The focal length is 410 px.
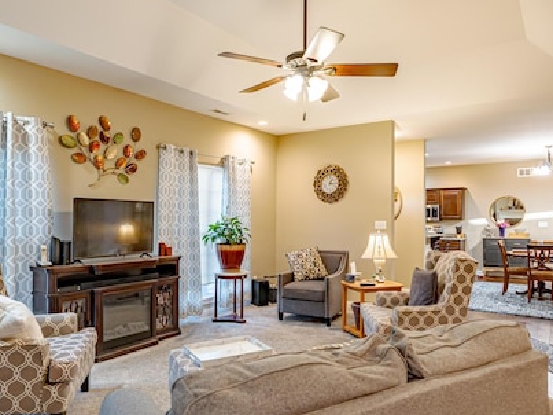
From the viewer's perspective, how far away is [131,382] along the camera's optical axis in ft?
11.0

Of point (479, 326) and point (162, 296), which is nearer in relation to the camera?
point (479, 326)

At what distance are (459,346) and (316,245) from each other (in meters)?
5.25

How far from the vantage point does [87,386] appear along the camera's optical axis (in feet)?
10.4

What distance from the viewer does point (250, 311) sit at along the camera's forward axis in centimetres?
589

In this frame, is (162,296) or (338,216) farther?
(338,216)

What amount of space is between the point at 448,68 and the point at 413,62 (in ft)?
1.39

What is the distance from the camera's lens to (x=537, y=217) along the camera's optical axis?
9.85 m

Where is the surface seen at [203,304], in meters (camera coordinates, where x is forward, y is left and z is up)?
(5.78, 1.02, -1.37)

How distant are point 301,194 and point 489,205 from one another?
595cm

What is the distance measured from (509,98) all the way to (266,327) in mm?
4059

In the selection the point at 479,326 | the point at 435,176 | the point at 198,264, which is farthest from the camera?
the point at 435,176

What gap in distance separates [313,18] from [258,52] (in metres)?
0.92

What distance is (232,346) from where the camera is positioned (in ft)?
9.75

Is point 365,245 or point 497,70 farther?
point 365,245

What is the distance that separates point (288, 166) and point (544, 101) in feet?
12.1

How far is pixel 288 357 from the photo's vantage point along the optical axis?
115 centimetres

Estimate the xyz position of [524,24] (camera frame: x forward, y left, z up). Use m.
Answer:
(4.03, -2.40, 1.77)

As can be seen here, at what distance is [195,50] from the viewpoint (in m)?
4.41

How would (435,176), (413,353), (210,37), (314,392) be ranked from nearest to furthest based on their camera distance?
(314,392), (413,353), (210,37), (435,176)

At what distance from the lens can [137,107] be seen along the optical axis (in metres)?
4.94

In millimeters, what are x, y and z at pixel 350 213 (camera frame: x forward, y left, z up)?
(6345, -1140, -103)

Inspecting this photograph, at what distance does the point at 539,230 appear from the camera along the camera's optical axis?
9.84m
